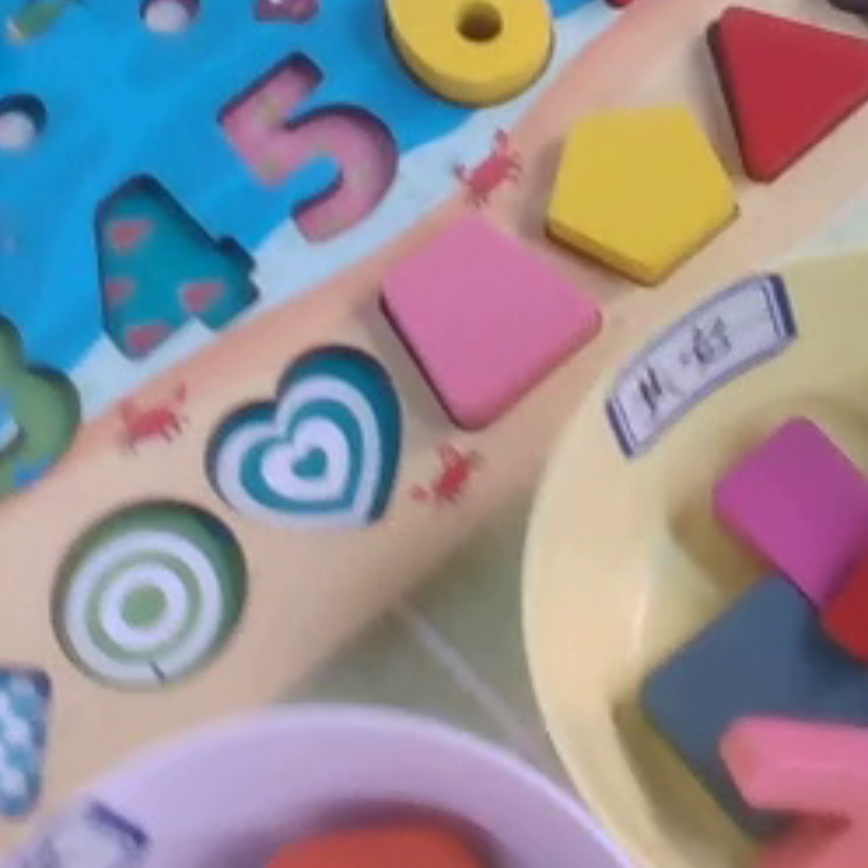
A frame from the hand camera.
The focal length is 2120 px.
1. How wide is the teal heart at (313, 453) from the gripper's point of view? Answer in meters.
0.036
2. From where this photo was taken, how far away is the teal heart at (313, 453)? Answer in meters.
0.396
